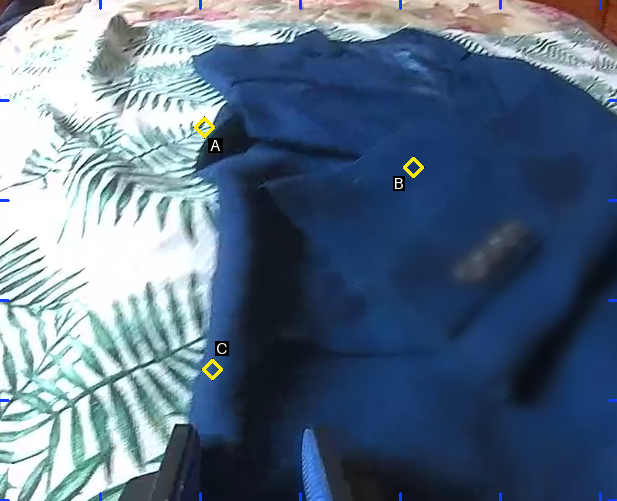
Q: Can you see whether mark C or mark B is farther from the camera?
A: mark B
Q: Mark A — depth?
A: 33.5 cm
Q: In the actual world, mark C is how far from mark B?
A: 17.4 cm
